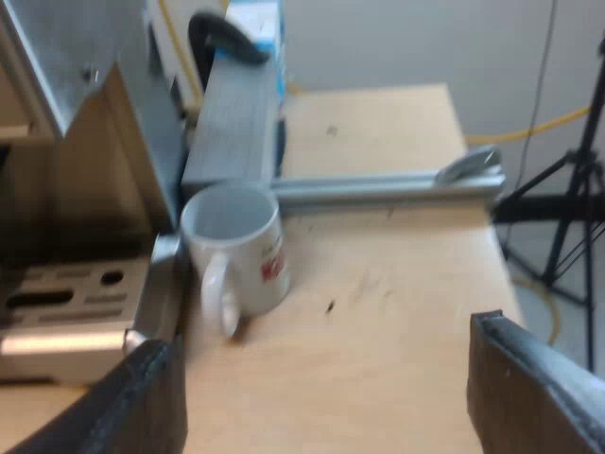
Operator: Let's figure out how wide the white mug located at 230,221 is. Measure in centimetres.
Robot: Approximately 7 cm.
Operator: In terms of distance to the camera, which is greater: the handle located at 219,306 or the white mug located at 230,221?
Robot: The white mug.
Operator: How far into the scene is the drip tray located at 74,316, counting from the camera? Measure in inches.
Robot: Approximately 18 in.
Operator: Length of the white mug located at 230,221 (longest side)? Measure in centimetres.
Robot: Approximately 12 cm.
